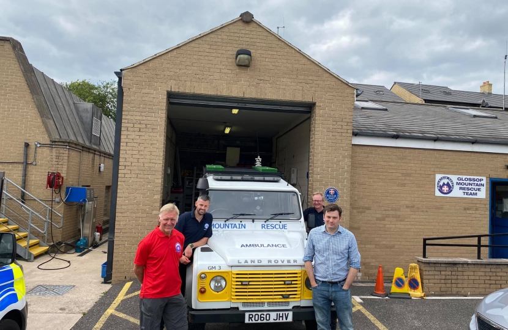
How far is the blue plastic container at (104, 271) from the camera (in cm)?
777.0
